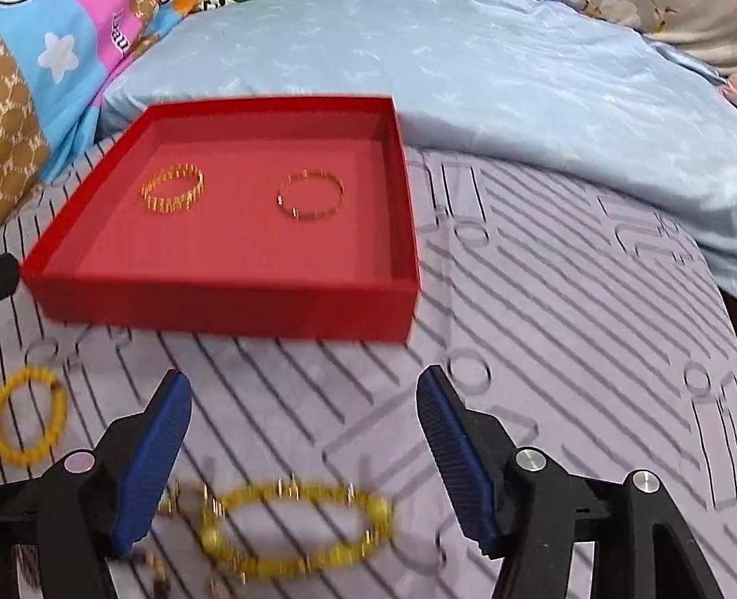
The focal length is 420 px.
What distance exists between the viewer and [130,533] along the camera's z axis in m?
0.062

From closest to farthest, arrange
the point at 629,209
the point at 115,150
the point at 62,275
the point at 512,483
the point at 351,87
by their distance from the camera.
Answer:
1. the point at 512,483
2. the point at 62,275
3. the point at 115,150
4. the point at 629,209
5. the point at 351,87

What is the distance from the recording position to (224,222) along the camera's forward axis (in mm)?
306

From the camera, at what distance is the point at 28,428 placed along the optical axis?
0.597ft

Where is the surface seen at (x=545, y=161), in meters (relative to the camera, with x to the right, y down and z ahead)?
(0.174, -0.128, 0.370)

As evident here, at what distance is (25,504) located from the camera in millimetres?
56

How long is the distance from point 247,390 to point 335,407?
0.048 m

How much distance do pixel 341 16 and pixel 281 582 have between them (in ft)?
2.546

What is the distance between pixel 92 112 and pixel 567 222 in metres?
0.533

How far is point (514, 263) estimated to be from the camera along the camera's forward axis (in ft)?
0.960

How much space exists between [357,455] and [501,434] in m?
0.123

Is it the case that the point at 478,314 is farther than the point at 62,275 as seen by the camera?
Yes

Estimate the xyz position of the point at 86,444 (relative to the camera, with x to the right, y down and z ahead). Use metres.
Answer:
(-0.148, 0.082, 0.185)

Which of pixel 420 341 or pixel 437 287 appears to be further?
pixel 437 287

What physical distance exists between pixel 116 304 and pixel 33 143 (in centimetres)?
28.4

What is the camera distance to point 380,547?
17.0 centimetres

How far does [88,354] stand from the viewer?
221 mm

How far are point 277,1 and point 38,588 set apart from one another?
98.7cm

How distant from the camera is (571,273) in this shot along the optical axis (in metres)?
0.289

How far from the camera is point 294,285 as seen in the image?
7.94 inches

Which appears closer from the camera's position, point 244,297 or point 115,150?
point 244,297

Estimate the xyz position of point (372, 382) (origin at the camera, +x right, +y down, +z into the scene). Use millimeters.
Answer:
(3, 44, 225)

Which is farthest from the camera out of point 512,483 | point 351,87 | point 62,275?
point 351,87
